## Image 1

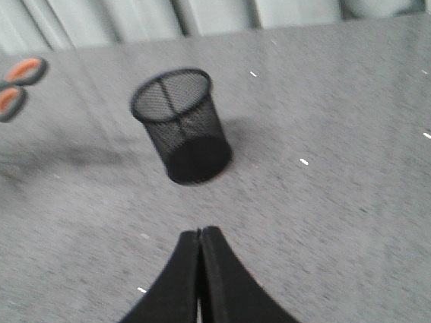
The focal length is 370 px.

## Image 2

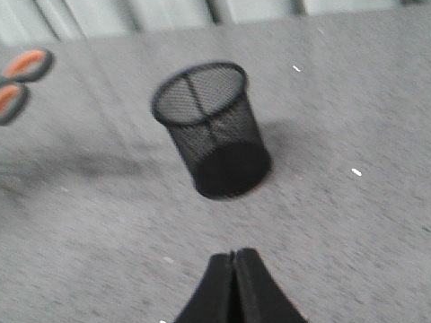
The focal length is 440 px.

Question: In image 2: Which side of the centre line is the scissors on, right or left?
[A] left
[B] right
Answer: [A]

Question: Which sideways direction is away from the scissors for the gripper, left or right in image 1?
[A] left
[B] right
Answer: [B]

